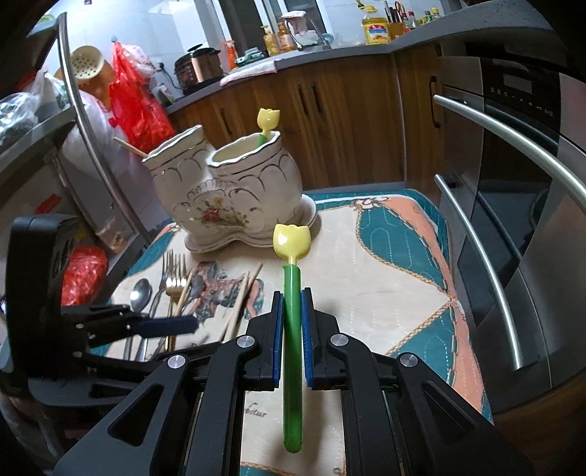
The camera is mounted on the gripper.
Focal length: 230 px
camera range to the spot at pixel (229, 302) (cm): 22
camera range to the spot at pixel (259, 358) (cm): 7
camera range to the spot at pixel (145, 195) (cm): 91
